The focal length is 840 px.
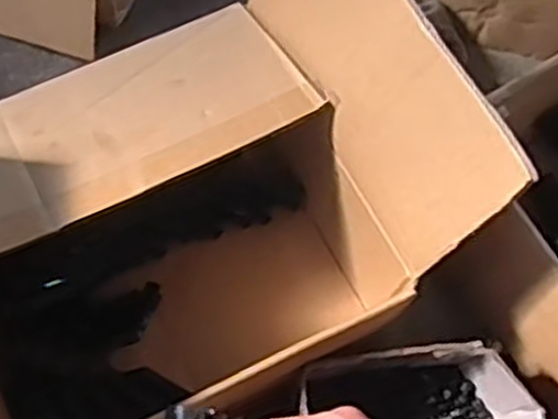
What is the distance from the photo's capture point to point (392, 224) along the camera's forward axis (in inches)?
24.17

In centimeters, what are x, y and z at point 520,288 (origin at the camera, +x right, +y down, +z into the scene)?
(18.1, 6.0, 67.2)

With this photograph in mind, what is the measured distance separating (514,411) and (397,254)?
0.500 ft

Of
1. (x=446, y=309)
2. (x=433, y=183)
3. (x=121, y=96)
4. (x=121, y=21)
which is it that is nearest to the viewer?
(x=433, y=183)

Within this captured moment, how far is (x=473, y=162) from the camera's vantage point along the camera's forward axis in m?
0.539

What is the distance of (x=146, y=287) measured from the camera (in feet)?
2.275

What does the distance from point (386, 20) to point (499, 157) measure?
0.390 ft

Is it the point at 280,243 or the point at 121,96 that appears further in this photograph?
the point at 280,243

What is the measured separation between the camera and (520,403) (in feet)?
2.115

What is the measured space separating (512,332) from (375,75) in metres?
0.254

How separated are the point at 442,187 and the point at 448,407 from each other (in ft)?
0.708

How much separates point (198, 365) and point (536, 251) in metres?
0.285

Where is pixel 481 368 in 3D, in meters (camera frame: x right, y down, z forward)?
(0.152, 0.121, 0.670)

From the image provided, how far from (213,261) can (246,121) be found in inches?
6.64

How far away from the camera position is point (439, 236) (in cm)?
57.6

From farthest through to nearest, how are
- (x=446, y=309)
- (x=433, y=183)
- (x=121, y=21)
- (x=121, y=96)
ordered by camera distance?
(x=121, y=21) > (x=446, y=309) > (x=121, y=96) > (x=433, y=183)

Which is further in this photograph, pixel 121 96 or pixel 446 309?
pixel 446 309

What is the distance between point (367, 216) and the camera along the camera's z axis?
643mm

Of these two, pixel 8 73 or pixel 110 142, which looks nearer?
pixel 110 142

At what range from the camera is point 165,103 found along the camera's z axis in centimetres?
62.5

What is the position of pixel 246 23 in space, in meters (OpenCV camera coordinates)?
(-0.027, -0.149, 0.668)

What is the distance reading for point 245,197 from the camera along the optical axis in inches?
29.16

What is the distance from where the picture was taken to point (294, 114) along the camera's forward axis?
61.4 centimetres
